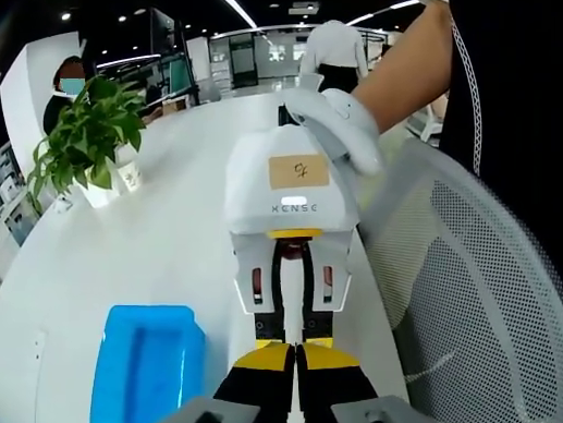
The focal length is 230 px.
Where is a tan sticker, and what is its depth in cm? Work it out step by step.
Position in the image: (291, 170)
Edge pixels: (269, 173), (327, 169)
Size in pixels = √((327 − 269)² + (173 − 169)²) = 58 px
Actual size ≈ 2.5 cm
Distance = focal length × actual size / size in pixels = 230 × 2.5 / 58 = 9.9 cm
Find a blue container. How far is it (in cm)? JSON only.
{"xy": [150, 364], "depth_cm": 20.4}
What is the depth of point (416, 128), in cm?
164.2
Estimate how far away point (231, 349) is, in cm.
22.7
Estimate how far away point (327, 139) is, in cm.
10.2
